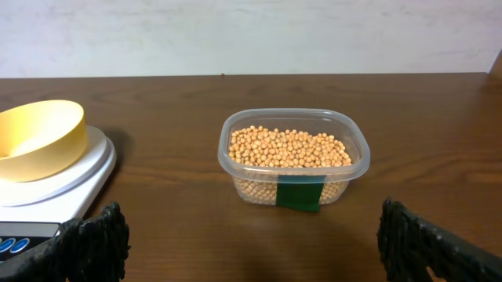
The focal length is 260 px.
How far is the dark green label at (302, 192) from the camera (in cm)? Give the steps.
Real span ≈ 4.6 cm
Opposite edges: (278, 190), (321, 194)
Span in the image = √((321 − 278)² + (194 − 190)²) = 43 px
Distance = focal length × real span ÷ span in the image = 260 × 4.6 ÷ 43 = 27.8 cm
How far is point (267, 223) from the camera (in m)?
0.281
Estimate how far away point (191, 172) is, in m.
0.349
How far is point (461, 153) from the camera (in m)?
0.360
